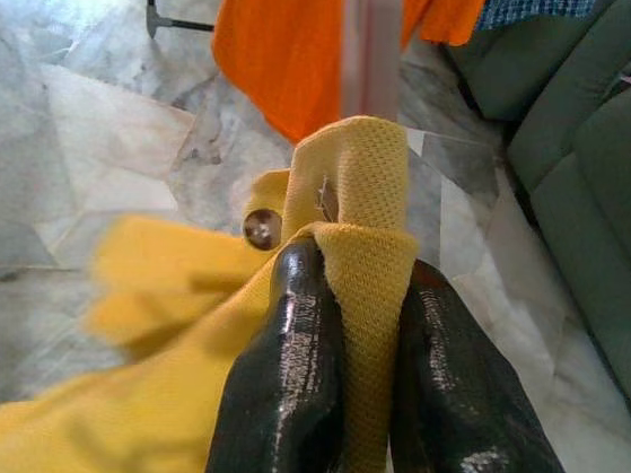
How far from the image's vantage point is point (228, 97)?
1.081 meters

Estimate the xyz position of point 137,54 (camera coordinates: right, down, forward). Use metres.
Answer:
(-0.412, -0.420, 1.059)

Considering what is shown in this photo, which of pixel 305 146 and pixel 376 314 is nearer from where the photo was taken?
pixel 376 314

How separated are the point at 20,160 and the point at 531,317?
109.3cm

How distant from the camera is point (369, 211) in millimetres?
75

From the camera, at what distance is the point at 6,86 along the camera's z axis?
2.966 feet

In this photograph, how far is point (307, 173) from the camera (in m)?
0.096

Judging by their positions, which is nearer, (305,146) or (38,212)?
(305,146)

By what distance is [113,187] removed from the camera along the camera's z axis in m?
0.867

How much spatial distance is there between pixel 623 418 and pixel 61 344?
1.108m

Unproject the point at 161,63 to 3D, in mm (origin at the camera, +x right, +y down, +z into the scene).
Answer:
(-359, -404, 1071)

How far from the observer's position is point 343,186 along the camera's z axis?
0.259 ft

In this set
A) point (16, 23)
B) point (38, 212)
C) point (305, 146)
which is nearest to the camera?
point (305, 146)

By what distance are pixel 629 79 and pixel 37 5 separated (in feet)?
4.126

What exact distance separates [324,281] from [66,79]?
108.0 centimetres

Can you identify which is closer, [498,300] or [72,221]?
[72,221]

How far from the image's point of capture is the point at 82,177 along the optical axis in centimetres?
85.8

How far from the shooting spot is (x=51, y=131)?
88.7 cm

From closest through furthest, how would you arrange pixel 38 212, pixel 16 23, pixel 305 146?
pixel 305 146 → pixel 38 212 → pixel 16 23

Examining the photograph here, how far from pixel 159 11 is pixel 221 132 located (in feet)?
1.374

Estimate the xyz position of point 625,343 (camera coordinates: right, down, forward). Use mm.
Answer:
(644, 223, 924)

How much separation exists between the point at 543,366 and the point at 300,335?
106.0 cm

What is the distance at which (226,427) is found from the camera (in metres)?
0.061
